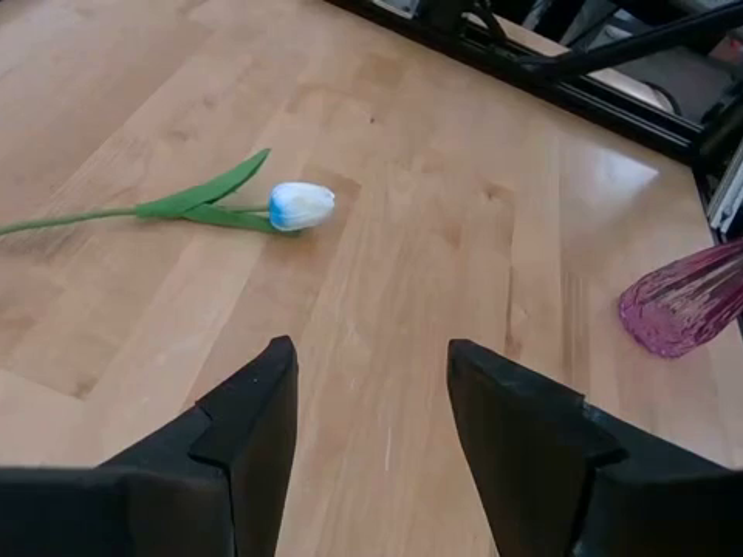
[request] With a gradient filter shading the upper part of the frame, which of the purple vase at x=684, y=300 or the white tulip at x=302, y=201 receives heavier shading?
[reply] The white tulip.
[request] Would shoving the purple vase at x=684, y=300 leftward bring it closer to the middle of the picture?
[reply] Yes.
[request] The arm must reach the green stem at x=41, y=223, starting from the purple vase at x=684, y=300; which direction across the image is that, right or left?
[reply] Left.
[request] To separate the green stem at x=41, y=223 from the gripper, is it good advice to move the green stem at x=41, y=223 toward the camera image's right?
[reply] No.
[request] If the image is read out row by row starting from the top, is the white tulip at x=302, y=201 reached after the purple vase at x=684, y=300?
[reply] No.
